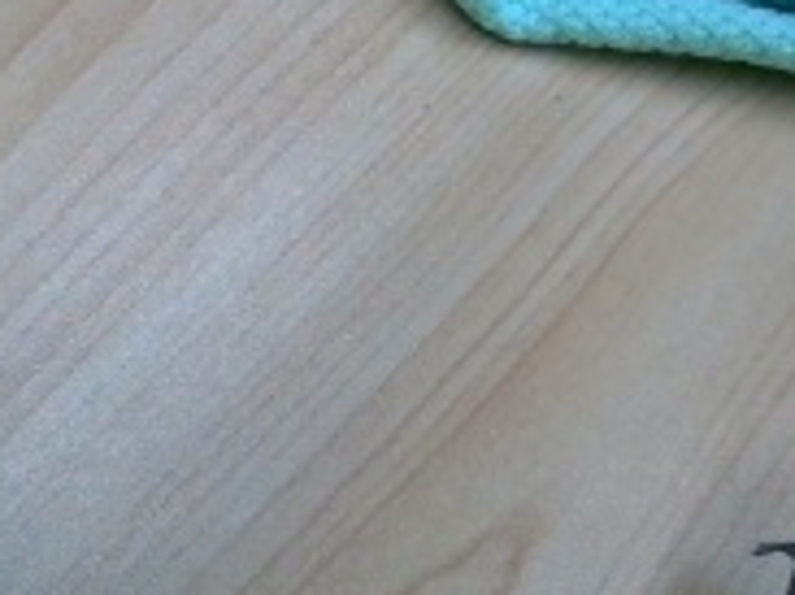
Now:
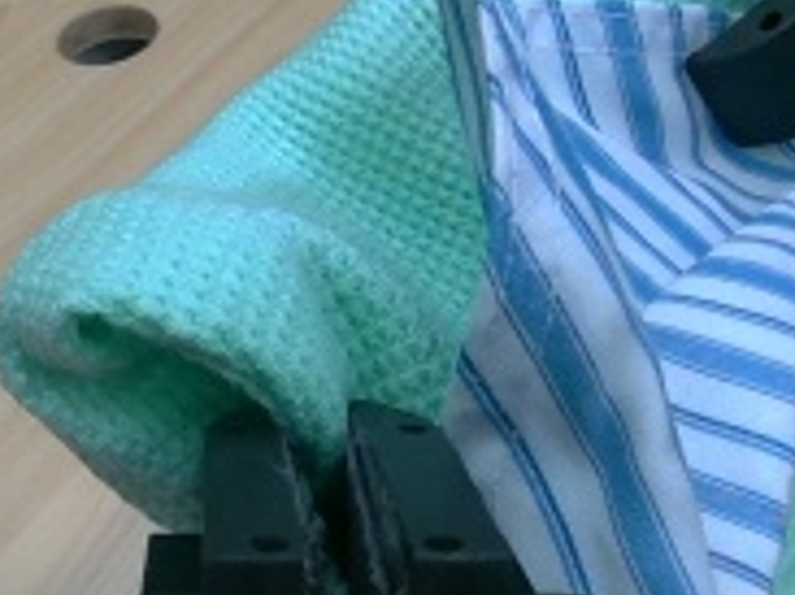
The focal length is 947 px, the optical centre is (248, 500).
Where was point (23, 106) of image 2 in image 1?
out of view
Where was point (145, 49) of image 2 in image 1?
out of view
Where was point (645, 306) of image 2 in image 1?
out of view
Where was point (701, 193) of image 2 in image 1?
out of view
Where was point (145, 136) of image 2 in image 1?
out of view
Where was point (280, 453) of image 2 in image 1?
moved
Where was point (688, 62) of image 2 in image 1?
out of view
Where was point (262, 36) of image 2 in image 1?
out of view
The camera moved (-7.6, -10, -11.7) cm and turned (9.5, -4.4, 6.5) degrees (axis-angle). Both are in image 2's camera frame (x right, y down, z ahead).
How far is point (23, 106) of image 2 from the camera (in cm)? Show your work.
In image 1: out of view, so can't triangulate
Depth ≈ 42.9 cm
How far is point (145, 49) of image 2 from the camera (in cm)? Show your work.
In image 1: out of view, so can't triangulate
Depth ≈ 44.1 cm
